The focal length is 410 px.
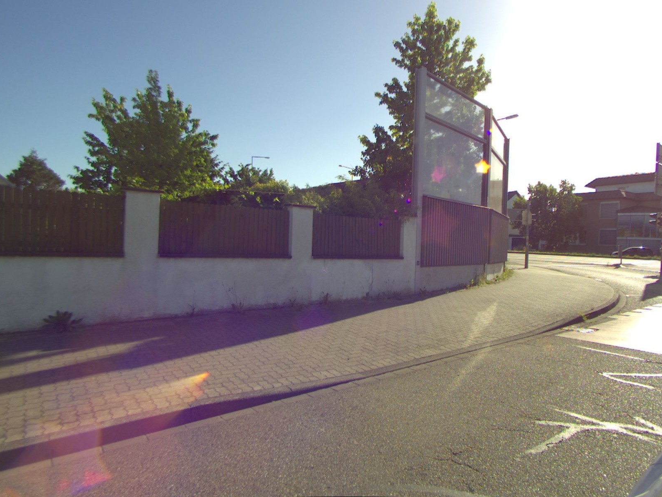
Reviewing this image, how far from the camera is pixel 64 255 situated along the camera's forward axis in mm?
6065

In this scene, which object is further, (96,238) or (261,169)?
(261,169)

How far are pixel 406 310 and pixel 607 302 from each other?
5399 mm

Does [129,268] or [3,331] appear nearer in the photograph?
[3,331]

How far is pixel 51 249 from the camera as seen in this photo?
19.9 ft

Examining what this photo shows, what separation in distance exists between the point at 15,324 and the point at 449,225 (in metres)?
9.34

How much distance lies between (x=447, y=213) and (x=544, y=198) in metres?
54.6

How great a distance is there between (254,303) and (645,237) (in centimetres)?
6377

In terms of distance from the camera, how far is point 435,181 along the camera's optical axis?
10897 mm

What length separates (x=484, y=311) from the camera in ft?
27.5

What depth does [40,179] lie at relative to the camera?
20.2 m

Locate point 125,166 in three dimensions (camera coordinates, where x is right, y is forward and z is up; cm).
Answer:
(-394, 806, 152)

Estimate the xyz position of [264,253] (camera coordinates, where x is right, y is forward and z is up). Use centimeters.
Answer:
(-125, 786, -8)

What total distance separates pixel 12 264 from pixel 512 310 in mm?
8661

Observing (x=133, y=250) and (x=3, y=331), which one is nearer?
(x=3, y=331)

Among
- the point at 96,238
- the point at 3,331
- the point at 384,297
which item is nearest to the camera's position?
the point at 3,331

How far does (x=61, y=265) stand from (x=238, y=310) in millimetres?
2747

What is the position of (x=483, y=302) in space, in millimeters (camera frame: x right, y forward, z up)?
(3523, 9336, -1189)

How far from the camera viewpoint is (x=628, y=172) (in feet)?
205

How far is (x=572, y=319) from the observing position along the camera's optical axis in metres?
7.92

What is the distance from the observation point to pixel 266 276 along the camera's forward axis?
7914 mm

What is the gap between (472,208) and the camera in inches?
474

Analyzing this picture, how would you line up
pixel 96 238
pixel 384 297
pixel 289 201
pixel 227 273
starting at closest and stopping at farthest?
pixel 96 238
pixel 227 273
pixel 289 201
pixel 384 297
